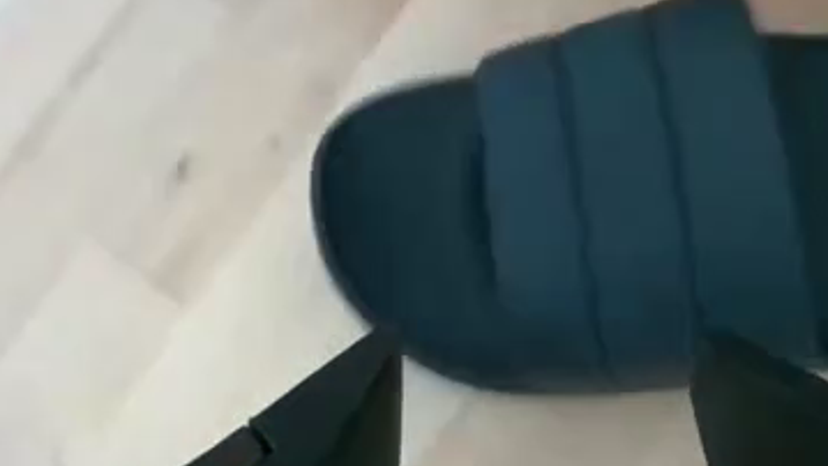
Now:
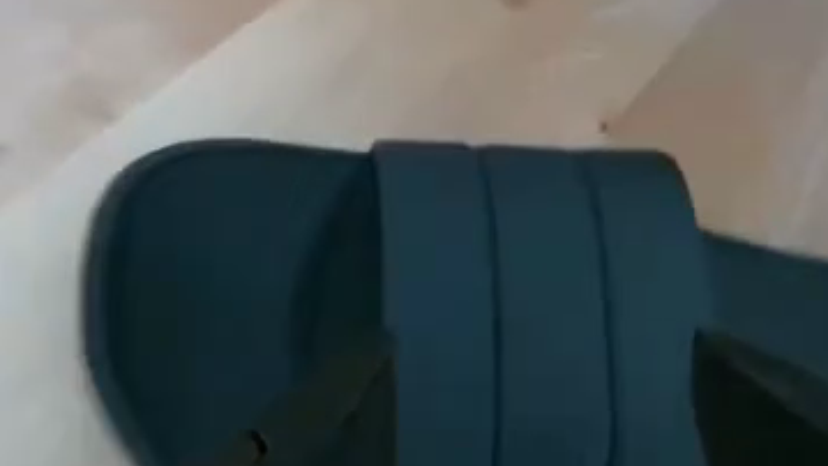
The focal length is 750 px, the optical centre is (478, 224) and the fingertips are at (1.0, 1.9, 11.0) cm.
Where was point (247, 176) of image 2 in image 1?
[404, 116]
